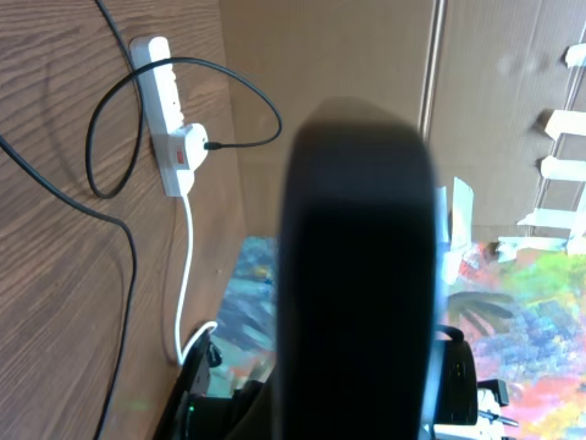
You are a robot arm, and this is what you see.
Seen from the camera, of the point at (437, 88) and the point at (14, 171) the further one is the point at (437, 88).
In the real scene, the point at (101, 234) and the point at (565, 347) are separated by 1355 mm, point to point.
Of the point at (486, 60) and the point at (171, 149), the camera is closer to the point at (171, 149).
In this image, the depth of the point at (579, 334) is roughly 1152 mm.
